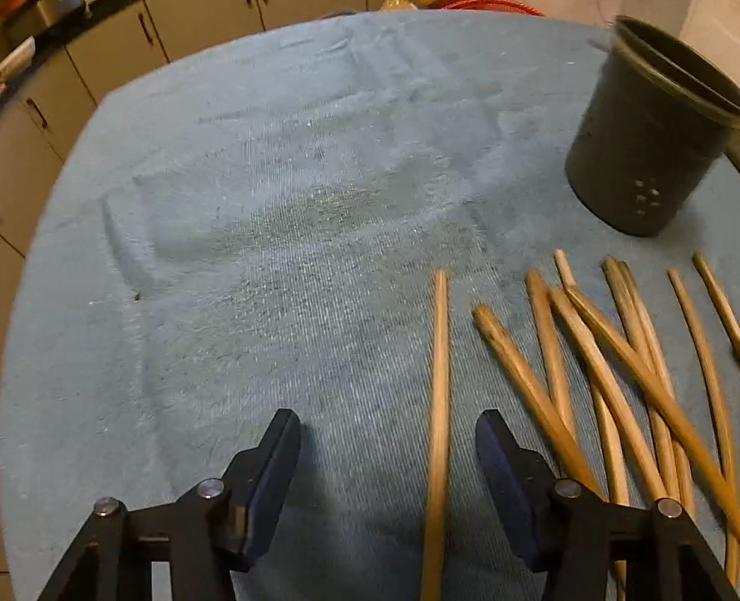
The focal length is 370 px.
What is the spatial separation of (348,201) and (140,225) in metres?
0.127

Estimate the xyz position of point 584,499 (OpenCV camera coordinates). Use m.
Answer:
(0.050, 0.046, 0.067)

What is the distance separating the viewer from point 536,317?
0.145 meters

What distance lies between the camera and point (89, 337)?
0.512ft

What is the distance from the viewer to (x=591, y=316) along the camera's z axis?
13.7 centimetres

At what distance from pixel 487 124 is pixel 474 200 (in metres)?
0.074

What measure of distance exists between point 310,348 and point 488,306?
0.074 meters

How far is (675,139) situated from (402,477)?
7.19 inches

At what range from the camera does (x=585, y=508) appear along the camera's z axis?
64mm

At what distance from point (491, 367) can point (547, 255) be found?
0.065 meters

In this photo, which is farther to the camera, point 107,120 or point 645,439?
point 107,120

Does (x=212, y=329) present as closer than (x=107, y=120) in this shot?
Yes

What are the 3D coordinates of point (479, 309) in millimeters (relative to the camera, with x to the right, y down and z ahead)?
(44, 3, 146)

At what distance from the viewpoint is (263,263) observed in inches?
6.61

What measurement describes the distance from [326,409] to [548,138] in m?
0.209

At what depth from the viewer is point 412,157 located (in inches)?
7.73

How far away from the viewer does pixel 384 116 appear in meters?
0.217

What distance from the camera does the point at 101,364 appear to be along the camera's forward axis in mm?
149

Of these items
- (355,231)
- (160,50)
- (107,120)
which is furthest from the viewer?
(160,50)

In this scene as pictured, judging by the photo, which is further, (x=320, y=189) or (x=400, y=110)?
(x=400, y=110)

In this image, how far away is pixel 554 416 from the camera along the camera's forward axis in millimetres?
120

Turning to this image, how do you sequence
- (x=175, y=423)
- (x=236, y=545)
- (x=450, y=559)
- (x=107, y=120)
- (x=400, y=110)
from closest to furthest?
(x=236, y=545)
(x=450, y=559)
(x=175, y=423)
(x=400, y=110)
(x=107, y=120)

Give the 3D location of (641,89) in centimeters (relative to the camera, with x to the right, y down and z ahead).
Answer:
(11.2, -9.2, 10.5)
